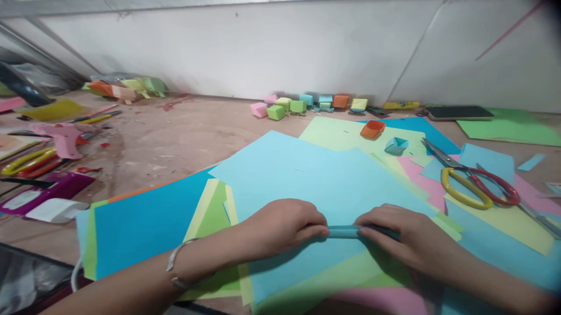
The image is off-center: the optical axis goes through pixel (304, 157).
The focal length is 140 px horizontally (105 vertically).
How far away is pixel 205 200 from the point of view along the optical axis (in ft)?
0.850

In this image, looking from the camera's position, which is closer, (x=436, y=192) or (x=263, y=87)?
(x=436, y=192)

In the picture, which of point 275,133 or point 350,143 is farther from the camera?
point 275,133

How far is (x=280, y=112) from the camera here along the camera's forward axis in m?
0.405

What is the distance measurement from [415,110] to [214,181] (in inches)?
24.15

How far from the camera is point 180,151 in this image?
0.354 metres

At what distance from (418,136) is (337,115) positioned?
0.228 meters

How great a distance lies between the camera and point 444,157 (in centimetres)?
29.7

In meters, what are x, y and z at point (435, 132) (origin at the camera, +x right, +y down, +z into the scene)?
(0.346, -0.089, 0.366)

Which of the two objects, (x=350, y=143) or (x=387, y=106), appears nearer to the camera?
(x=350, y=143)

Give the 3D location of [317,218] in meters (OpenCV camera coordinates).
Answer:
(0.017, 0.102, 0.176)

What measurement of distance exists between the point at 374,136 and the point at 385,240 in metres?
0.276

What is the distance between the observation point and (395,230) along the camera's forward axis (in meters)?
0.161

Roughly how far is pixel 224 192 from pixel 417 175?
38.0 cm

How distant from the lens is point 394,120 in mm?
402

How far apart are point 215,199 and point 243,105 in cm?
42.8

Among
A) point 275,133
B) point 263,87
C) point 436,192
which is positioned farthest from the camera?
point 263,87

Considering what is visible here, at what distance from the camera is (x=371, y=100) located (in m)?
0.434

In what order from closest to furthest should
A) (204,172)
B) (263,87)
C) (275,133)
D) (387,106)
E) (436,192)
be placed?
(436,192) → (204,172) → (275,133) → (387,106) → (263,87)

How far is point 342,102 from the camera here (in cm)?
41.5

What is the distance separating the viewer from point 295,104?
409mm

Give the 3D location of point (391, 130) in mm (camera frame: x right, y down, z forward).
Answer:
(238, -97, 375)

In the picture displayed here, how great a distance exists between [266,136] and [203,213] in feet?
0.830
